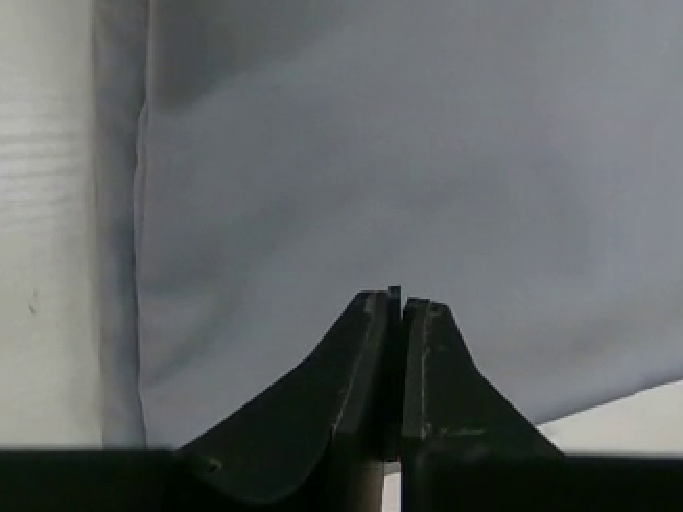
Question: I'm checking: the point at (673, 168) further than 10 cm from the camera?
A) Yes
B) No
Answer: A

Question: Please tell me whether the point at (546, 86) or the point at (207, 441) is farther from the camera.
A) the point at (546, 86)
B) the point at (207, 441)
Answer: A

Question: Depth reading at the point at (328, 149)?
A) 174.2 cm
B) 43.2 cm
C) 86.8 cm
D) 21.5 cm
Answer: D

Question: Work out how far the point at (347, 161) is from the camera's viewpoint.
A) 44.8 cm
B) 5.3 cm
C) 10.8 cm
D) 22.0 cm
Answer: D

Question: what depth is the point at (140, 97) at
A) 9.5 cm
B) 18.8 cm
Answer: B

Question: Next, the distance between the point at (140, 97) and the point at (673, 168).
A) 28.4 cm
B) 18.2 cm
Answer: B

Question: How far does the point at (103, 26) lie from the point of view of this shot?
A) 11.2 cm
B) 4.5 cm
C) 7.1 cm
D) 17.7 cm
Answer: D

